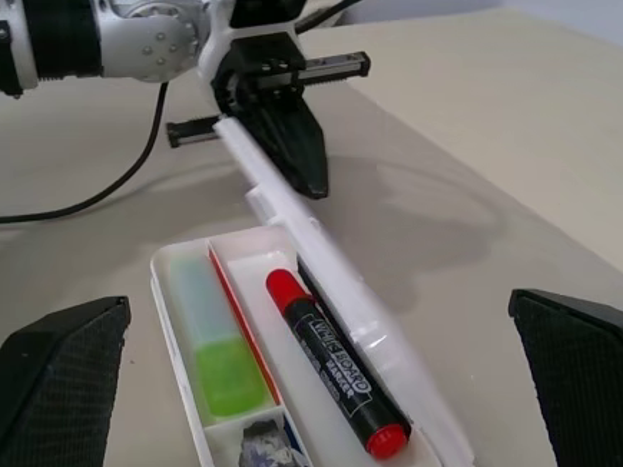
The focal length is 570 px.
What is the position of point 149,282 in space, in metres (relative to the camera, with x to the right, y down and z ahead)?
(-0.098, 0.030, 0.332)

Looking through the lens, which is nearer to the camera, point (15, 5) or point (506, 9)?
point (15, 5)

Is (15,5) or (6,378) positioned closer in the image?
(6,378)

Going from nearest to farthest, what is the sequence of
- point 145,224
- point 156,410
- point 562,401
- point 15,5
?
point 562,401 < point 156,410 < point 15,5 < point 145,224

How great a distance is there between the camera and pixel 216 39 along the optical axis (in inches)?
12.87

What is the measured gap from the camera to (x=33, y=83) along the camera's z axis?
335 millimetres

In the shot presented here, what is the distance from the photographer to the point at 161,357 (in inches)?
11.12

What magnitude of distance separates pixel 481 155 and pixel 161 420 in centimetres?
33.8

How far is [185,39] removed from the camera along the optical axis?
0.359 metres

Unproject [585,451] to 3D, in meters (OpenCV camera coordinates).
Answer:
(0.038, 0.031, 0.079)

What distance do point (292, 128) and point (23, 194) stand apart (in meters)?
0.225

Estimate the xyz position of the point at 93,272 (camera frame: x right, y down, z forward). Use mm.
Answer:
(-134, 24, 337)

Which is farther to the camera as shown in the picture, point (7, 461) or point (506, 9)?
point (506, 9)

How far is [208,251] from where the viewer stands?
329 millimetres

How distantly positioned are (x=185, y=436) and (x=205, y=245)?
0.120m

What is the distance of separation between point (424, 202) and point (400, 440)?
0.218 meters

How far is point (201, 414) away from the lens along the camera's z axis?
0.245m

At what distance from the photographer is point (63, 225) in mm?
379

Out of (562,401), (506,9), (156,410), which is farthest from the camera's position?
(506,9)

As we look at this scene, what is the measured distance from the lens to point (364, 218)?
389mm

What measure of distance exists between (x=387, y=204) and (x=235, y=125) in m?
0.137

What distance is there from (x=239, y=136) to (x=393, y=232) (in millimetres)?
125

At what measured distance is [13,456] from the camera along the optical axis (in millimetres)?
57
